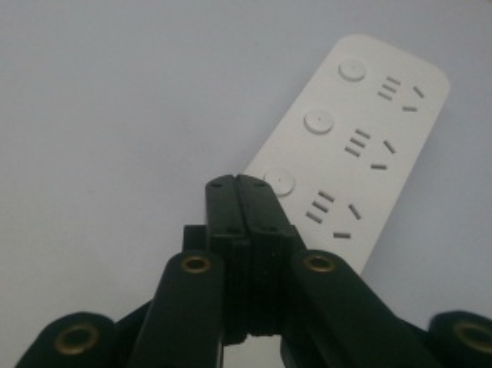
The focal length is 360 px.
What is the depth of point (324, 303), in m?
0.06
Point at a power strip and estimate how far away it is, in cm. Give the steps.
Position in the image: (336, 157)
Edges: (285, 113), (407, 174)
Apparent size = sqrt((407 - 285)^2 + (174 - 113)^2) = 136 px
True size: about 6.6 cm
Distance from the camera = focal length * true size / apparent size = 360 * 6.6 / 136 = 17.5 cm
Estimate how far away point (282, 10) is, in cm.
27.3
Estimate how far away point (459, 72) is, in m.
0.25
